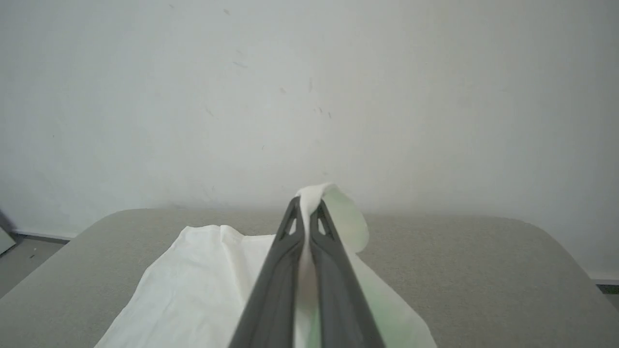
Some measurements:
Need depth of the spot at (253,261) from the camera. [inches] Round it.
16 inches
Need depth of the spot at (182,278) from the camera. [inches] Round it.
16 inches
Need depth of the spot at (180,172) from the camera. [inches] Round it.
28 inches
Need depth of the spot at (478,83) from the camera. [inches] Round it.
16 inches
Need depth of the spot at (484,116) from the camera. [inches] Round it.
17 inches
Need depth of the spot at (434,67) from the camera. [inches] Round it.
16 inches
